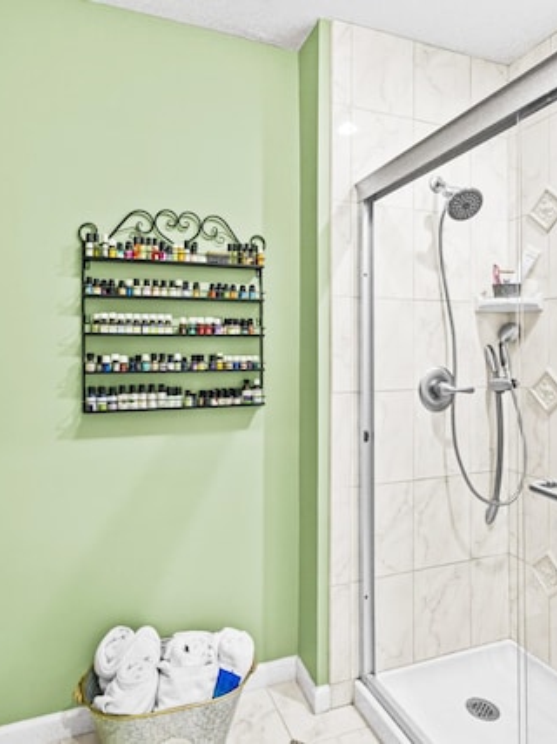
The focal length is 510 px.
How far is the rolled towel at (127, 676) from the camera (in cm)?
149.3
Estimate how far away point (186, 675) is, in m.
1.55
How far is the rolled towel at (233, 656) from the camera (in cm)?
165.3
